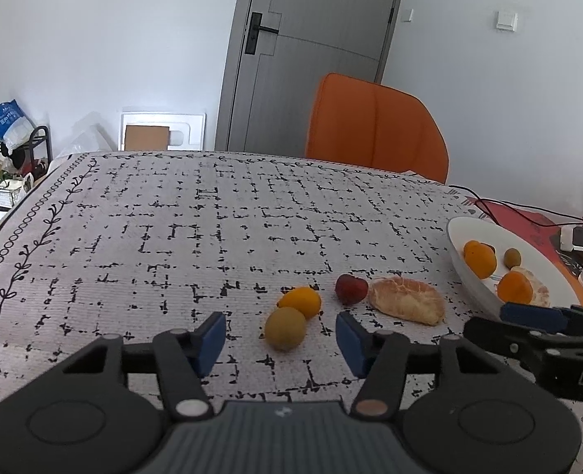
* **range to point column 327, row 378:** 17cm.
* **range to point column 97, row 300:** 18cm.
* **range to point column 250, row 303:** 21cm.
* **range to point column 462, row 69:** 102cm.
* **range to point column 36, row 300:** 16cm.
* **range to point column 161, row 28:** 120cm.
